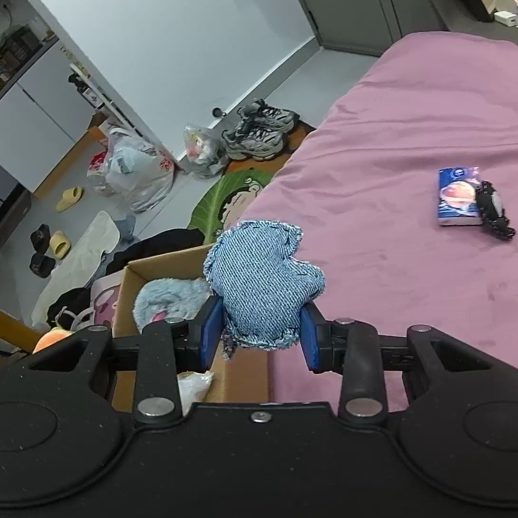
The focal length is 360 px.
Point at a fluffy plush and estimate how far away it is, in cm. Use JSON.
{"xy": [168, 297], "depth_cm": 38.8}
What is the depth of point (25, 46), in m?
1.78
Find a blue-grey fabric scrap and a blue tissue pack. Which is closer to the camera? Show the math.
Blue-grey fabric scrap: at (252, 270), depth ~ 13.3 cm
Blue tissue pack: at (457, 184), depth ~ 35.5 cm
Depths: 13.3 < 35.5
Closer: blue-grey fabric scrap
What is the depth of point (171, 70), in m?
1.22
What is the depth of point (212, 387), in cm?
36.7
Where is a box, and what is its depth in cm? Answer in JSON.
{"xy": [241, 381], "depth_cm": 30.3}
